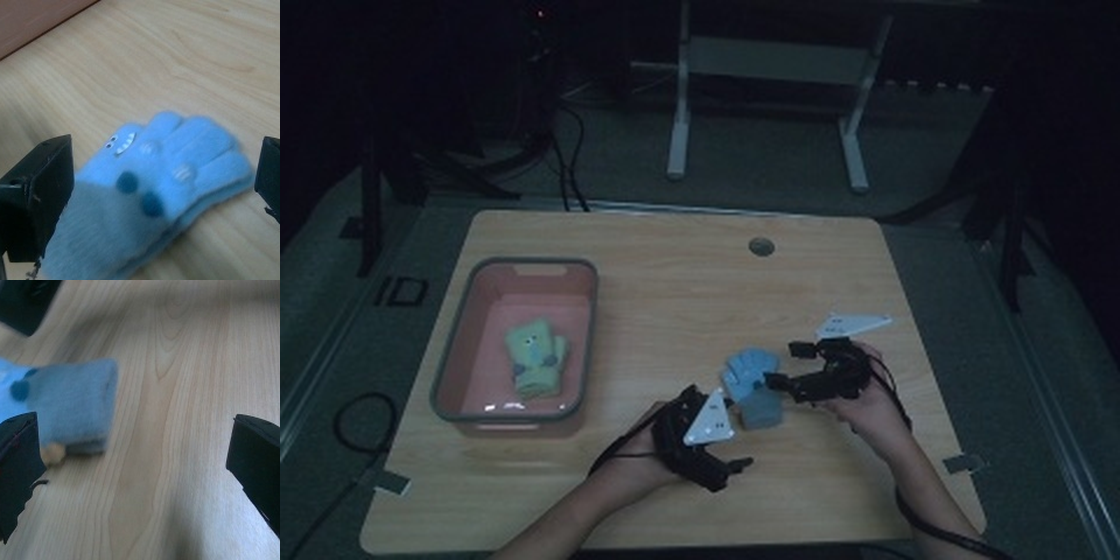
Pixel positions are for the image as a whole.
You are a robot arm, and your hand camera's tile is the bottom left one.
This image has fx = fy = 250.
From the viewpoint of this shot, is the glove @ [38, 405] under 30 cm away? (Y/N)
Y
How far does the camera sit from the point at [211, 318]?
23 cm
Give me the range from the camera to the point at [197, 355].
21 cm
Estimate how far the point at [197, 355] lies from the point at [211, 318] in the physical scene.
5 cm
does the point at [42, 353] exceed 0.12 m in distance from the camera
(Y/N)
Y
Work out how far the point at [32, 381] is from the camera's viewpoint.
17 cm
